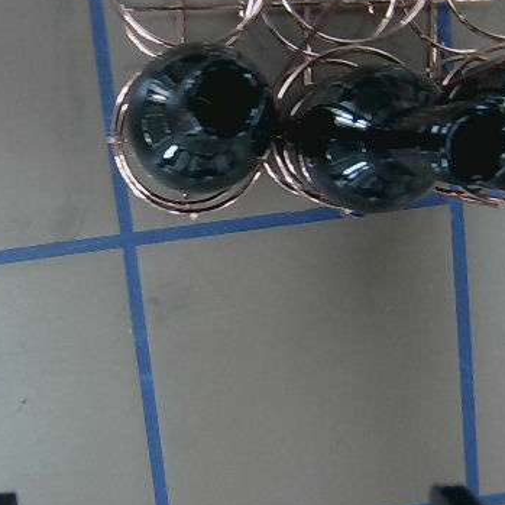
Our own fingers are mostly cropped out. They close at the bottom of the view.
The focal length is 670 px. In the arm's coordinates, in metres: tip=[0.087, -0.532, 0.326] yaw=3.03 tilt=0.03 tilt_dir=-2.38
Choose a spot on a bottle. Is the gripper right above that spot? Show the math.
Bottle: at (222, 141)
Where the gripper would land: (179, 293)
Error right in the picture ~ 0.015 m
Error up in the picture ~ 0.095 m
Picture right, in the arm's axes = (cos(yaw), sin(yaw)) = (cos(3.03), sin(3.03)) = (-0.994, 0.111)
Picture up, in the arm's axes = (-sin(yaw), cos(yaw)) = (-0.111, -0.994)
Move = error right * picture right + error up * picture up = 0.015 * (-0.994, 0.111) + 0.095 * (-0.111, -0.994) = (-0.025, -0.093) m
New position = tip + move = (0.087, -0.532) + (-0.025, -0.093) = (0.062, -0.625) m
Distance to move = sqrt((-0.025)**2 + (-0.093)**2) = 0.096 m
Lined up (within 0.02 m)? 0.096 >= 0.02, so no
